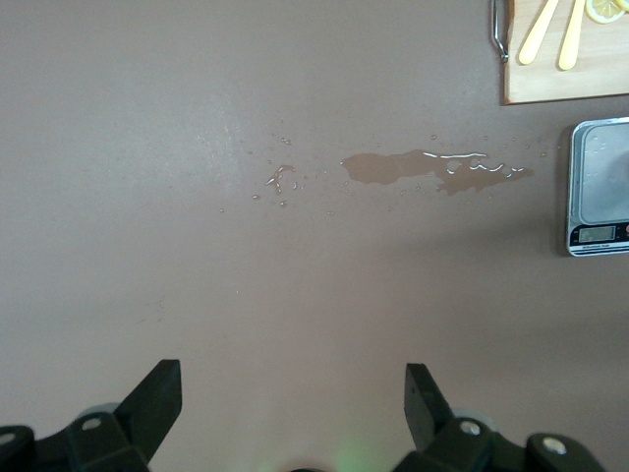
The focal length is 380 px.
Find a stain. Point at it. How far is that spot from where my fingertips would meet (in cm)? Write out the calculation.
Where the fingertips would meet: pixel (293, 384), depth ≈ 16.4 cm
Stain: pixel (462, 172), depth ≈ 58.1 cm
Ahead = object depth − fingertip depth = 58.1 − 16.4 = 41.7 cm
Right of the fingertips ≈ 23.2 cm
Down from the fingertips ≈ -16.6 cm
Distance = √(ahead² + right² + down²) = √(41.7² + 23.2² + (-16.6)²) = 50.5 cm
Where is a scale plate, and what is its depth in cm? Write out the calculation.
Pixel: (600, 156)
Edges: (598, 121), (598, 254)
Apparent span = 254 − 121 = 133 px
Physical span ≈ 20.1 cm
Distance from the camera = focal length × physical span ÷ apparent span = 380 × 20.1 ÷ 133 = 57.4 cm
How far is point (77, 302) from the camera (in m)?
0.623
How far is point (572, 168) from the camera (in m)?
0.557
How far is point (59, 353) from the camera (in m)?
0.643
